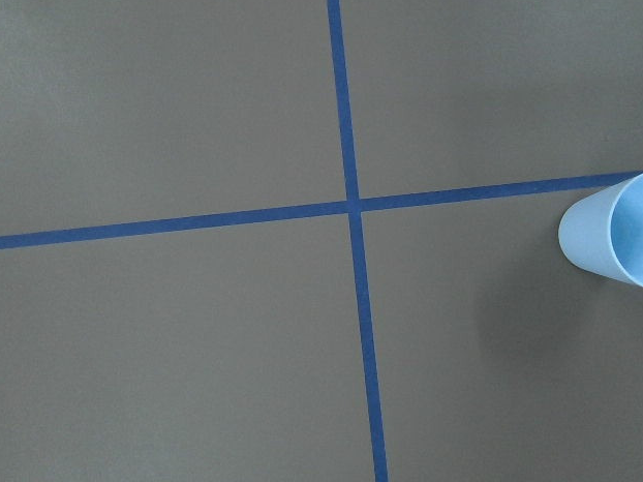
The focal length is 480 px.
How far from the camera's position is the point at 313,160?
0.381 m

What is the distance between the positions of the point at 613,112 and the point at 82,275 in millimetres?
442

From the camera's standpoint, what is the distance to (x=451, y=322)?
0.380m

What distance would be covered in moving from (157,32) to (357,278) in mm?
252

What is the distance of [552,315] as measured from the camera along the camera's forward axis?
0.382 m

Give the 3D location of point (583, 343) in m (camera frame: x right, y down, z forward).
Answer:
(0.209, 0.082, 0.382)

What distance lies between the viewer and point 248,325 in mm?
378

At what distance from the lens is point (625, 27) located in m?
0.385

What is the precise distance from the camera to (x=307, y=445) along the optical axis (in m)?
0.377

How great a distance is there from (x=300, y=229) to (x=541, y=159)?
200 millimetres

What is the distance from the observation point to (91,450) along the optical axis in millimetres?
375

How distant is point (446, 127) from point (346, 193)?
0.095 metres

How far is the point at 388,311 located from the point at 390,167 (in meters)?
0.115

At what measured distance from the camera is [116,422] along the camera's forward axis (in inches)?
14.80

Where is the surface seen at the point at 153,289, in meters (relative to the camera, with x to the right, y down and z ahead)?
(-0.132, 0.038, 0.378)

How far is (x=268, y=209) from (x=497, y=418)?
0.246 meters

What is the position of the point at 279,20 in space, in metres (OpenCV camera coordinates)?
(-0.033, -0.176, 0.383)

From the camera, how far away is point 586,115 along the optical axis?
385 millimetres
